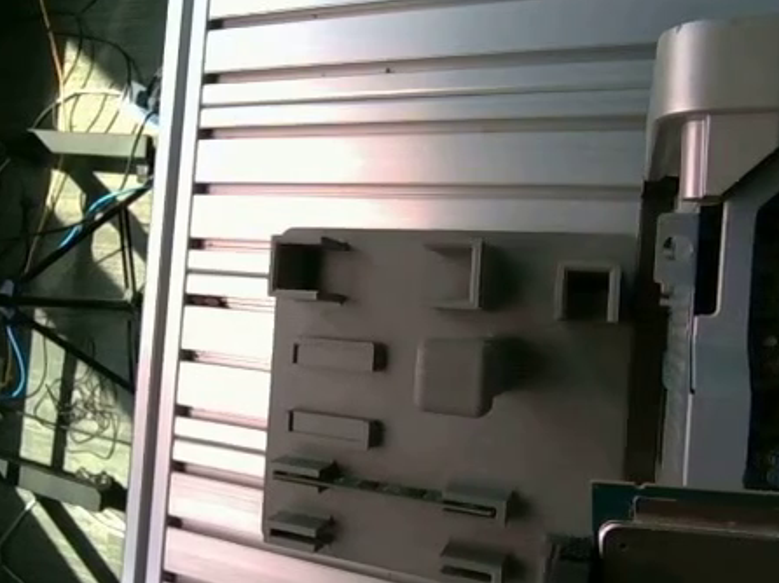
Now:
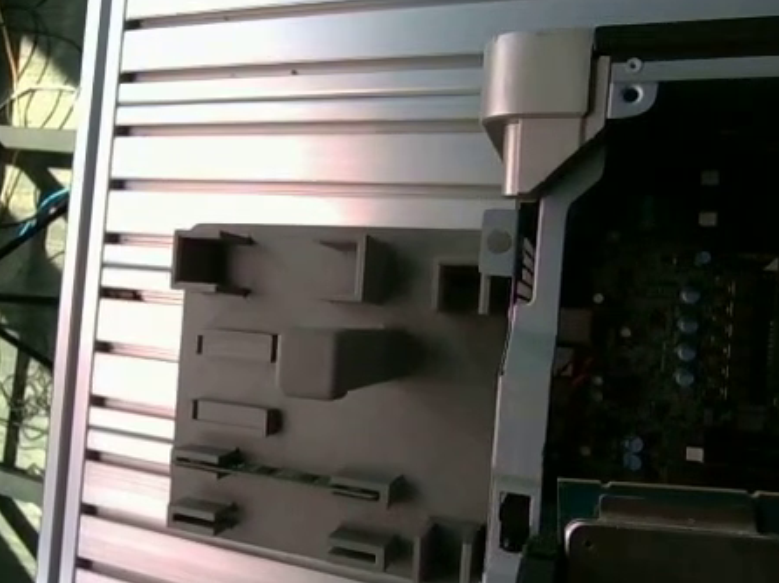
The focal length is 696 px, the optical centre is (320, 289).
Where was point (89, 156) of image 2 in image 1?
[172, 159]
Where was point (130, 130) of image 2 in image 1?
[213, 132]
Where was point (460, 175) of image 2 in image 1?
[578, 175]
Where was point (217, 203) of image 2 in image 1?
[307, 206]
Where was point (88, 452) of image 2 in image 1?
[173, 464]
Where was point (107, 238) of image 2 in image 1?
[191, 243]
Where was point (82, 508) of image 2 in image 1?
[168, 521]
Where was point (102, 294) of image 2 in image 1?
[186, 301]
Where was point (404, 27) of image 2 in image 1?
[507, 21]
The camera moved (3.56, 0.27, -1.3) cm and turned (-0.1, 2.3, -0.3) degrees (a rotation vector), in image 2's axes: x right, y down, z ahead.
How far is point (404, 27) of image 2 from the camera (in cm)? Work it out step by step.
Same point in image 1: (507, 21)
Lens distortion: small
Corrected for the turn = (507, 21) rotated by (0.1, -2.3, 0.3) degrees = (479, 23)
Shift in x = 479 - 404 = 75 px
Pixels from centre = 479 - 320 = 159 px
Depth = (focal length * move right - pixels from centre * move ahead) / shift = (696 * 3.56 - 159 * (-1.3)) / 75 = (2477.76 - (-206.7)) / 75 = 2684.46 / 75 = 35.8 cm
